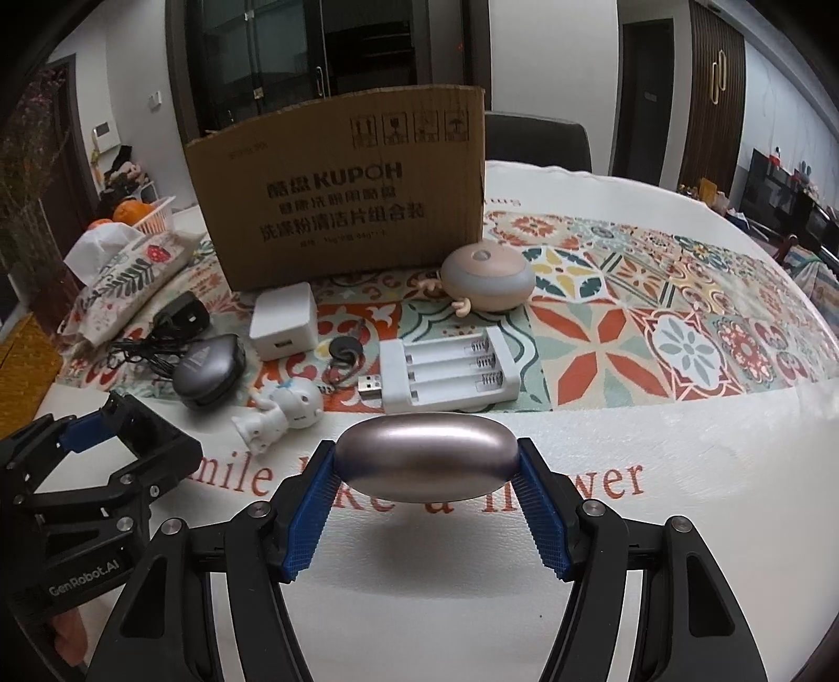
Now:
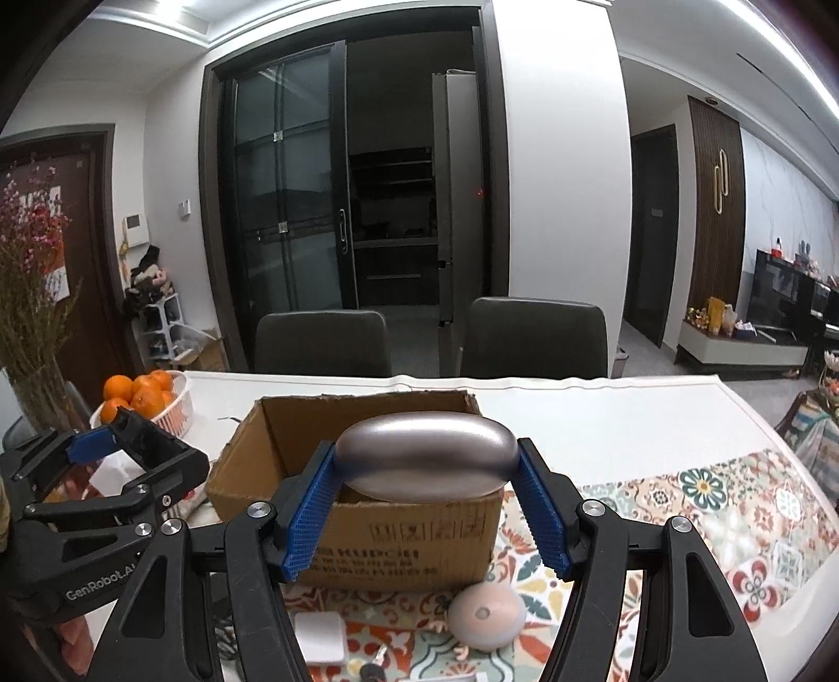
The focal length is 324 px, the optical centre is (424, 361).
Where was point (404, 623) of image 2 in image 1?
[387, 297]
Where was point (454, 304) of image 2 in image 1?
hidden
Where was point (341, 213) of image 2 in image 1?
[318, 71]
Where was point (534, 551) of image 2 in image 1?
[531, 246]
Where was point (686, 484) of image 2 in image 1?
[682, 243]
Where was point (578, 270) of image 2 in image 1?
[562, 117]
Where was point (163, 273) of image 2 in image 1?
[137, 166]
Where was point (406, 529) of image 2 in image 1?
[388, 119]
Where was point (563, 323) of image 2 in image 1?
[545, 134]
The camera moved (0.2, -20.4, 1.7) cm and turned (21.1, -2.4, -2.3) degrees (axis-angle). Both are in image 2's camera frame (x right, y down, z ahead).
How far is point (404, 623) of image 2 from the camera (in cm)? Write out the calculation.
In image 1: (387, 297)
Lens distortion: too large to triangulate
Estimated depth ≈ 22.9 cm
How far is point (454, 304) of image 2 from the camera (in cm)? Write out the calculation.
In image 1: hidden, so can't triangulate
Estimated depth ≈ 166.8 cm
